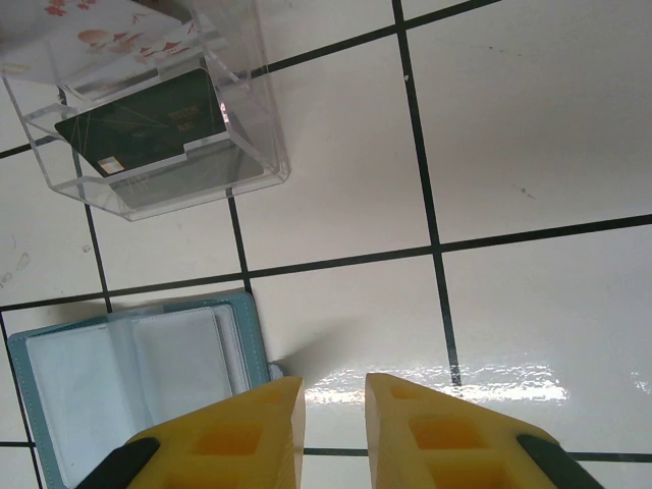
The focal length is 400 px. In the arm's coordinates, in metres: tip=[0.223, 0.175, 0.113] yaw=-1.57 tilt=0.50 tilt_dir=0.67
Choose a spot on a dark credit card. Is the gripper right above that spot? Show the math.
Dark credit card: pixel (141, 129)
Spot straight below the gripper: (402, 302)
Offset right in the picture ≈ -0.112 m
Offset up in the picture ≈ 0.083 m
Picture right, in the arm's axes = (cos(yaw), sin(yaw)) = (cos(-1.57), sin(-1.57)) = (0.001, -1.000)
Picture up, in the arm's axes = (-sin(yaw), cos(yaw)) = (1.000, 0.001)
Move = offset right · picture right + offset up · picture up = -0.112 · (0.001, -1.000) + 0.083 · (1.000, 0.001) = (0.083, 0.112) m
Target = tip + move = (0.223, 0.175) + (0.083, 0.112) = (0.306, 0.287) m
Length of the move = √(0.083² + 0.112²) = 0.139 m
Lined up (within 0.02 m)? 0.139 ≥ 0.02, so no
